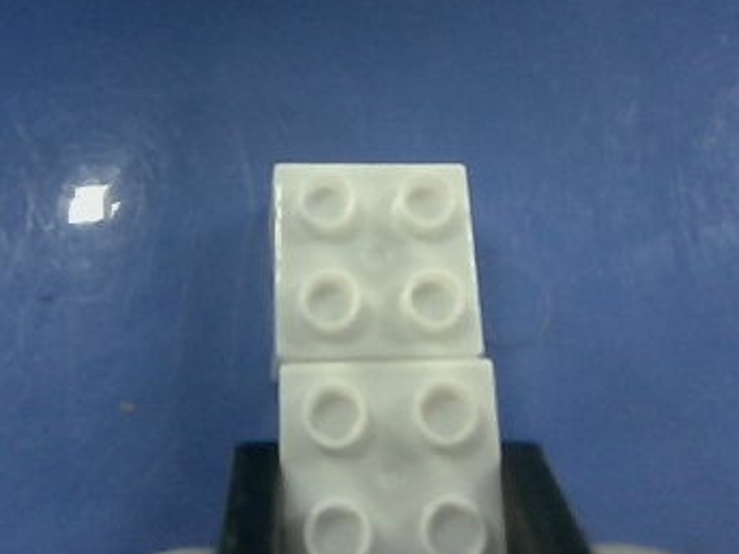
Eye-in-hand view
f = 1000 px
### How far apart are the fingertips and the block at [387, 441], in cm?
2.0

